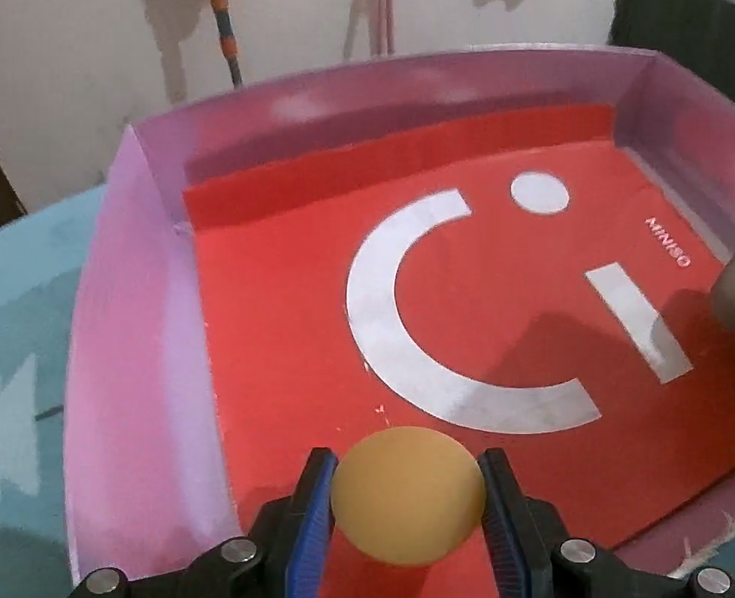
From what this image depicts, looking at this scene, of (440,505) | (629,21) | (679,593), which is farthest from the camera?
(629,21)

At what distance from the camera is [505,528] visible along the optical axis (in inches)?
3.12

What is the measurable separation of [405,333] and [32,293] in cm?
21.8

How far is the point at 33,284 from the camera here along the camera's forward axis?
22.7 centimetres

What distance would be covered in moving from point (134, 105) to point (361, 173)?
1.051 m

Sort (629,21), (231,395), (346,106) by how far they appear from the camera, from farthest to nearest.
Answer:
(629,21) > (346,106) > (231,395)

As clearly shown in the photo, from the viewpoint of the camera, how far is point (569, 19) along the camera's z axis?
110.7 cm

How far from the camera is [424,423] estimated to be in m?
0.160

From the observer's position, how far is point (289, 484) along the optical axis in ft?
0.485

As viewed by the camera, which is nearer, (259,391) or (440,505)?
(440,505)

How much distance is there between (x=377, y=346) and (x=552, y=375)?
0.070 m

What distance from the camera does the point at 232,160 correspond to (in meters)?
0.219

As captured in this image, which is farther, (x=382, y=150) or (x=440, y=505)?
(x=382, y=150)

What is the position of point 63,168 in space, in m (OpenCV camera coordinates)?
(-0.829, -0.371, 1.033)

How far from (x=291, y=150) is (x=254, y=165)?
0.020 metres

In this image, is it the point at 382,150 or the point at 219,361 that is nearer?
the point at 219,361

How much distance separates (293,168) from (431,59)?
8.8 centimetres

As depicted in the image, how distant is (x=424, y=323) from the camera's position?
18.8 cm

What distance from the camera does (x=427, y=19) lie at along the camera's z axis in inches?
41.09

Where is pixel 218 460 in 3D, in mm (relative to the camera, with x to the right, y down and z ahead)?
(-55, 57, 155)

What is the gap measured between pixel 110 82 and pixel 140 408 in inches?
44.34

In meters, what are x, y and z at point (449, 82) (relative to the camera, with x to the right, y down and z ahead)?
(0.041, -0.114, 0.222)

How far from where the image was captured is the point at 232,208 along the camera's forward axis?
224mm
